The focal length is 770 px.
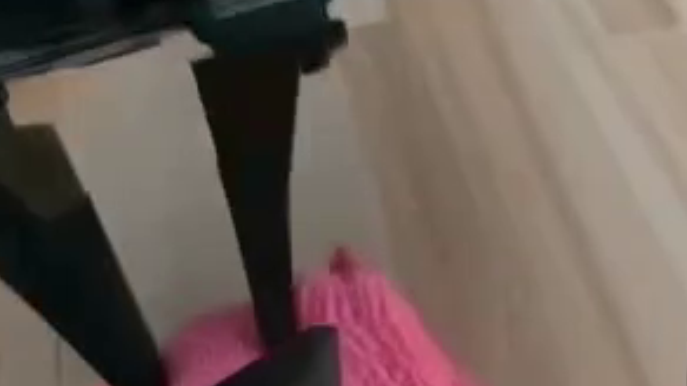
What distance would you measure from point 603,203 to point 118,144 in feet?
0.49

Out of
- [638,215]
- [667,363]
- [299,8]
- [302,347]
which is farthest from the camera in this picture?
[638,215]

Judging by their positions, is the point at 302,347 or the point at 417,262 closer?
the point at 302,347

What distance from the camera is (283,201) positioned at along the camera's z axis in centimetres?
16.9

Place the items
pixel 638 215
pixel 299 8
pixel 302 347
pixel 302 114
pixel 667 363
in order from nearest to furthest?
pixel 302 347
pixel 299 8
pixel 667 363
pixel 638 215
pixel 302 114

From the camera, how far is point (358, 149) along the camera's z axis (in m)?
0.24

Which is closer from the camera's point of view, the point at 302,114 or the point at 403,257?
the point at 403,257

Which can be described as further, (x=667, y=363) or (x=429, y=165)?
(x=429, y=165)

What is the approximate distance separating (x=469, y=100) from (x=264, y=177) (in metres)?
0.10

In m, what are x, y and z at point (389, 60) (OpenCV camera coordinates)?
(0.016, -0.044, 0.260)

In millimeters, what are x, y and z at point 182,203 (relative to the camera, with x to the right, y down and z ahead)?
(-46, 3, 234)

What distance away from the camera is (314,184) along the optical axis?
0.23m

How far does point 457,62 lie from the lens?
25.5cm

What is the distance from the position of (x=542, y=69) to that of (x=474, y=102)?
2.7 centimetres

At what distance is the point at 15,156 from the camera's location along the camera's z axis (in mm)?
167

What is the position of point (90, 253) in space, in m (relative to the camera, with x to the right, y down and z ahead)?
(-0.054, 0.013, 0.177)

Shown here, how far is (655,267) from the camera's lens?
0.20 m

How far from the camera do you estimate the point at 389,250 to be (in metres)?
0.22

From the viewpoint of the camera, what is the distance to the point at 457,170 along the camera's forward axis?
229mm

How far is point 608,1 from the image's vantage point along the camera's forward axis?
0.27 m

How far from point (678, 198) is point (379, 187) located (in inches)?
3.48

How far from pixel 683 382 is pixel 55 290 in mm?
147

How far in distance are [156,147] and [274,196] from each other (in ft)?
0.30
